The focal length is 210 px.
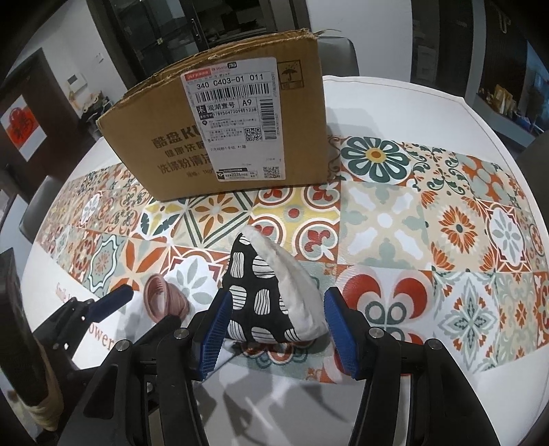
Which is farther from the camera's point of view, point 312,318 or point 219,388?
point 219,388

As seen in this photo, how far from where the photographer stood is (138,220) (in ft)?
0.84

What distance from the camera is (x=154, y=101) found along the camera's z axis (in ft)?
0.42

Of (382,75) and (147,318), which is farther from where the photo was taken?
(382,75)

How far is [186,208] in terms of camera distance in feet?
0.80

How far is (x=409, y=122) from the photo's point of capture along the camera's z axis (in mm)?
256

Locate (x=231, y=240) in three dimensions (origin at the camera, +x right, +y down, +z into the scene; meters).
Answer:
(-0.045, 0.004, 0.205)

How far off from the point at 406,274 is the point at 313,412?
0.436 ft

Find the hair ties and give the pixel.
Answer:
(165,298)

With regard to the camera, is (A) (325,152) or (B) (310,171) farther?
(B) (310,171)

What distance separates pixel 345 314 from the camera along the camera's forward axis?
0.09m

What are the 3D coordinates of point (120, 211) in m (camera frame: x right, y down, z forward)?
(-0.262, -0.041, 0.280)

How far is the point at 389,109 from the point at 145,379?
17.31 inches

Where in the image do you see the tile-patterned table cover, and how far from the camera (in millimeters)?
(395, 223), 179 millimeters

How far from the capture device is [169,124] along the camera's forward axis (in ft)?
0.49

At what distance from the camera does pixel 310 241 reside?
0.615 feet

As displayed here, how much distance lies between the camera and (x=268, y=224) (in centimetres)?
20.5

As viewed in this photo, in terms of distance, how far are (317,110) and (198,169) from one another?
132 millimetres

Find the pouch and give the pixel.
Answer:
(261, 292)

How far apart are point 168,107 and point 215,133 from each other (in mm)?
50
